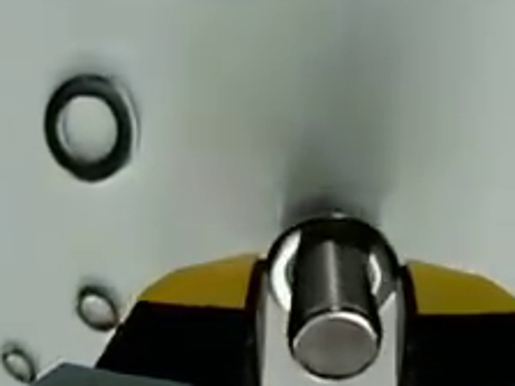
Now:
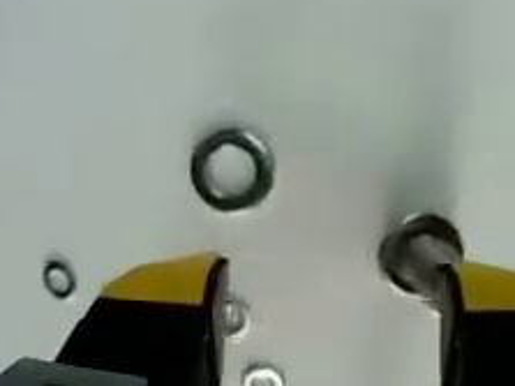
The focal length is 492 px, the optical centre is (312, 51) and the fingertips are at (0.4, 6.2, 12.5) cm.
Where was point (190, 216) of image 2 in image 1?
[53, 182]
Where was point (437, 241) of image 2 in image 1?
[357, 236]
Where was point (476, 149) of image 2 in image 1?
[414, 123]
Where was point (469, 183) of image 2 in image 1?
[404, 161]
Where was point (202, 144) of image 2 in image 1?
[56, 95]
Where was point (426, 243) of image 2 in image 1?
[342, 238]
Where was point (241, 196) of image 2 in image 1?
[101, 159]
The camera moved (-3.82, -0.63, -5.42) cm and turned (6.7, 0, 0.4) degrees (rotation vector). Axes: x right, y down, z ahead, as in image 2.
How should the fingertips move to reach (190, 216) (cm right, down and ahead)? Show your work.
Same point in image 1: (53, 182)
Lens distortion: too large to triangulate
Depth ≈ 19.6 cm
Right of the camera ≈ -5.2 cm
Down from the camera ≈ 7.0 cm
Offset = (right, down, depth) − fingertips = (-5.2, 7.0, 19.6) − (0.4, 6.2, 12.5) = (-5.6, 0.8, 7.1) cm
Would the fingertips close on that exact spot? no
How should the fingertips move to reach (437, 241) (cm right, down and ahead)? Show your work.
Same point in image 1: (357, 236)
Lens distortion: too large to triangulate
Depth ≈ 17.7 cm
Right of the camera ≈ 4.9 cm
Down from the camera ≈ 7.4 cm
Offset = (right, down, depth) − fingertips = (4.9, 7.4, 17.7) − (0.4, 6.2, 12.5) = (4.5, 1.2, 5.2) cm
Would the fingertips close on that exact spot? no
